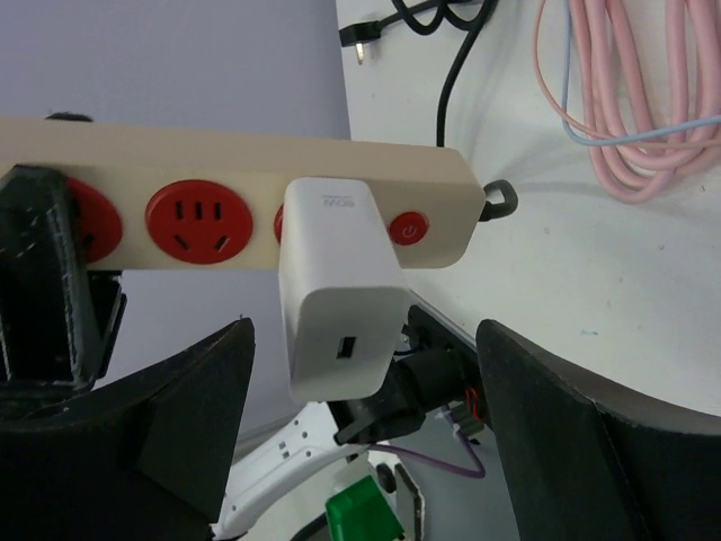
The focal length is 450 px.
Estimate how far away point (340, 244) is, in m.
0.13
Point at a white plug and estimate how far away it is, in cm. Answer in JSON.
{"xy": [344, 290], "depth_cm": 11.6}
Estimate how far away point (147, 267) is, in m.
0.16
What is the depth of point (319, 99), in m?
0.60
